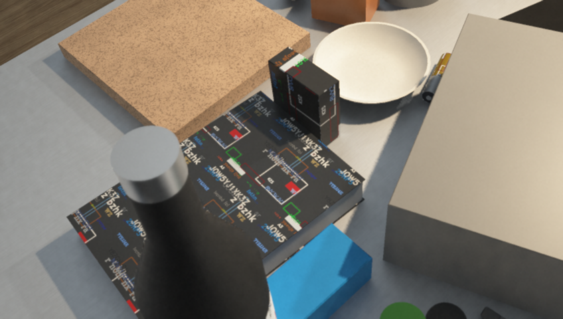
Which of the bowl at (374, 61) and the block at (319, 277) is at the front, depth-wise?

the block

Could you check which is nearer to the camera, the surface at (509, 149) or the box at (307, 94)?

the surface at (509, 149)

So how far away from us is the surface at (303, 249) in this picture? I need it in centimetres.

roughly 51.7 centimetres

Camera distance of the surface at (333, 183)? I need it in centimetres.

roughly 56.3 centimetres

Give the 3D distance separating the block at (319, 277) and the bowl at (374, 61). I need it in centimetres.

roughly 30.1 centimetres

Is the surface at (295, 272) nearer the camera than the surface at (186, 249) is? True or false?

false

